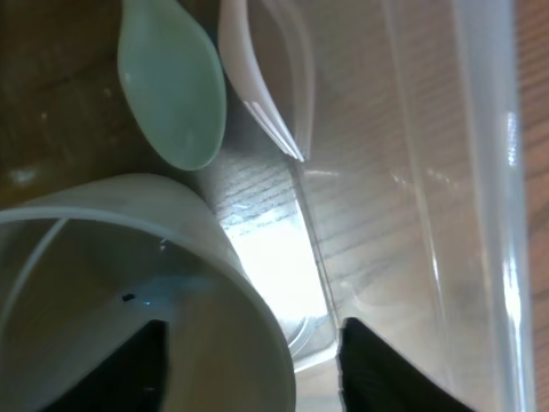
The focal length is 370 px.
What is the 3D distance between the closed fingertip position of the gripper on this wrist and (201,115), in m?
0.073

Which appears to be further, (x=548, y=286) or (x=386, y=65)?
(x=548, y=286)

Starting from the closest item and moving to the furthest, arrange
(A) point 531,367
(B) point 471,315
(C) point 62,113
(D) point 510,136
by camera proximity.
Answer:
(C) point 62,113 → (D) point 510,136 → (B) point 471,315 → (A) point 531,367

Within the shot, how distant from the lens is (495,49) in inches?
5.84

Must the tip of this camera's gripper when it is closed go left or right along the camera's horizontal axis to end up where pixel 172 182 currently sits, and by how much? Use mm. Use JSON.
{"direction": "left", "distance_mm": 29}

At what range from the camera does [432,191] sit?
0.162m

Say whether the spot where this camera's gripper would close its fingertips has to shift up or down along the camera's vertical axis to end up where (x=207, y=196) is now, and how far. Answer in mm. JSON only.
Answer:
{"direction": "up", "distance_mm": 38}

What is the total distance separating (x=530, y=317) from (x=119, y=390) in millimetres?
204

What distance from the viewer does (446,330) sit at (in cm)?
18.9

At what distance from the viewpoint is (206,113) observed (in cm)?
12.4

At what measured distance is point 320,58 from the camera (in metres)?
0.135

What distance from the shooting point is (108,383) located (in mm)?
74

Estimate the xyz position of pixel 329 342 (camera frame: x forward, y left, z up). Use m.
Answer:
(0.178, -0.026, -0.065)

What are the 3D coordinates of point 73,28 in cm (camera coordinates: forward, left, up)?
(11.6, 6.6, 5.8)

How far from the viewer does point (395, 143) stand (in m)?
0.152

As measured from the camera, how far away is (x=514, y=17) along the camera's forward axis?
0.146 meters

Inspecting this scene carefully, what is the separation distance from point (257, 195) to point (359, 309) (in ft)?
0.245

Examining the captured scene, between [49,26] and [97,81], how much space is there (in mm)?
21

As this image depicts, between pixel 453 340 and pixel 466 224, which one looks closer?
pixel 466 224

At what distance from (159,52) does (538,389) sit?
25.8 centimetres

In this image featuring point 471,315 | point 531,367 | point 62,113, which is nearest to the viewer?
point 62,113

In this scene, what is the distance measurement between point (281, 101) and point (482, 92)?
81 mm

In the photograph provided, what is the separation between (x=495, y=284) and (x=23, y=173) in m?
0.211

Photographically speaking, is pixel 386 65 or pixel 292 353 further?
pixel 292 353

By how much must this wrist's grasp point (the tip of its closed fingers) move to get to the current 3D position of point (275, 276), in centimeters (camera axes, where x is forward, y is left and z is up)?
(6.6, -0.8, 0.4)

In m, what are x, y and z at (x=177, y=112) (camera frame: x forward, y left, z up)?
(0.122, 0.032, 0.031)

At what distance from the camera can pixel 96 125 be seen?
126 mm
